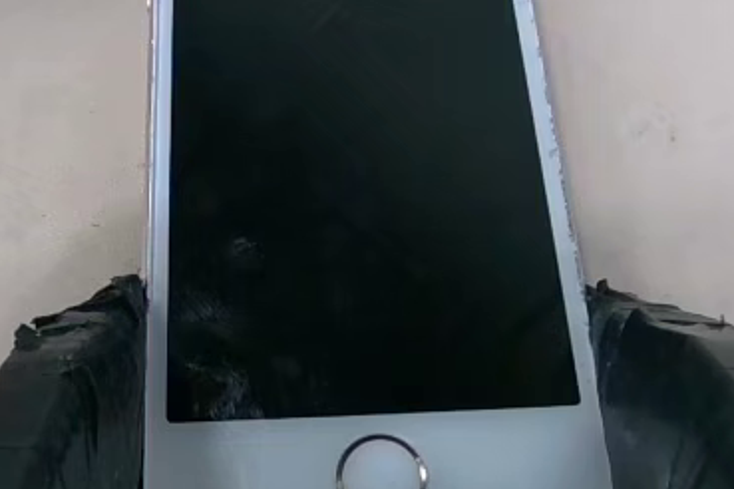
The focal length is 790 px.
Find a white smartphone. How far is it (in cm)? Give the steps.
Pixel: (357, 140)
Opposite edges: (148, 181), (559, 166)
Span in the image = sqrt((559 - 148)^2 + (181 - 166)^2) = 411 px
Real span ≈ 5.5 cm
Distance from the camera = focal length * real span / span in the image = 790 * 5.5 / 411 = 10.6 cm
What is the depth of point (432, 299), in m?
0.098
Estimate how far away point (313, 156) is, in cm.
10.6
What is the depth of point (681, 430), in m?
0.074
